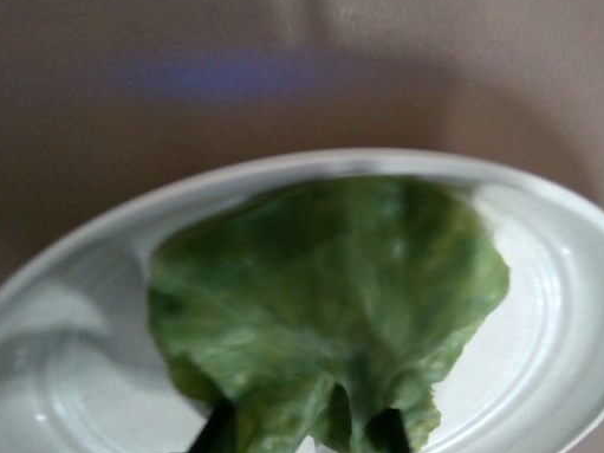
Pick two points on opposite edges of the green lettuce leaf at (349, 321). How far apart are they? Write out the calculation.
True size ~ 9.1 cm
Opposite edges: (207, 402), (491, 241)
Size in the image = sqrt((491 - 207)**2 + (402 - 241)**2) = 326 px
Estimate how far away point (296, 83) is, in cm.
9.3
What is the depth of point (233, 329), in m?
0.120
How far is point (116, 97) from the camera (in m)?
0.088
